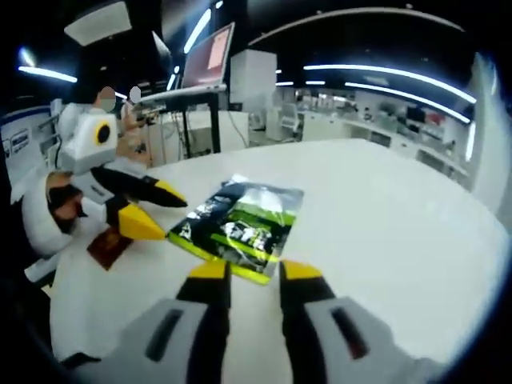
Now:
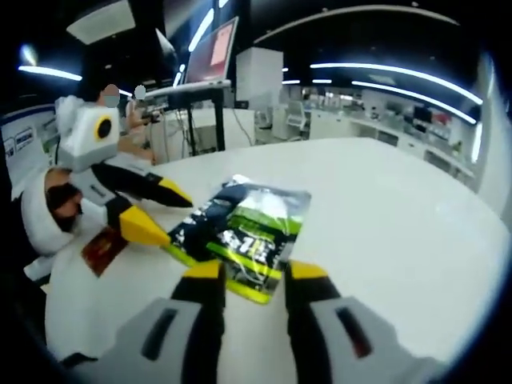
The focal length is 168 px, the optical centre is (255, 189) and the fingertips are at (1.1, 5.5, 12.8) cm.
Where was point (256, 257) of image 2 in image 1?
[255, 245]
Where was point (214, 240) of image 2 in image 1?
[218, 231]
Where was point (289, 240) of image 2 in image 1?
[284, 231]
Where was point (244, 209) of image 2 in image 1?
[243, 204]
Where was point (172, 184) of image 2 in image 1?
[167, 185]
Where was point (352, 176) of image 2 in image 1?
[343, 175]
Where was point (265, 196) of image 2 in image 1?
[262, 193]
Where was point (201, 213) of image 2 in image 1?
[204, 208]
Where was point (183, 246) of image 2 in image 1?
[190, 238]
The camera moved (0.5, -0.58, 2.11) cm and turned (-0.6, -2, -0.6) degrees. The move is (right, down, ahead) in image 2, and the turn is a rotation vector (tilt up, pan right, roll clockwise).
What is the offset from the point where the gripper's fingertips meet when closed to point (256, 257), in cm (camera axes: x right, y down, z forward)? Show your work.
In image 1: (255, 245)
Lens distortion: too large to triangulate
Estimated depth ≈ 13.8 cm
Right of the camera ≈ 0.0 cm
Down from the camera ≈ 5.9 cm
Offset = (right, down, depth) - fingertips = (0.0, 5.9, 13.8) - (1.1, 5.5, 12.8) = (-1.1, 0.4, 1.0) cm
Would the fingertips close on that exact spot? maybe
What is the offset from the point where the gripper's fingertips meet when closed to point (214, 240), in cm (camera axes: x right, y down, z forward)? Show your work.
In image 1: (218, 231)
Lens distortion: small
With the camera's turn undone = (218, 231) rotated by (0.6, 2, 0.6) degrees = (224, 228)
Parallax in y = 228 - 240 = -12 px
Pixels from centre = 228 - 189 = 39 px
Depth = (focal length × move down - pixels from centre × move ahead) / parallax = (168 × (-0.58) - 39 × 2.11) / (-12) = (-97.44 - 82.29) / (-12) = -179.73 / (-12) = 15.0 cm
Right of the camera ≈ -3.8 cm
Down from the camera ≈ 4.8 cm
Offset = (right, down, depth) - fingertips = (-3.8, 4.8, 15.0) - (1.1, 5.5, 12.8) = (-4.9, -0.7, 2.2) cm
Would the fingertips close on that exact spot? no
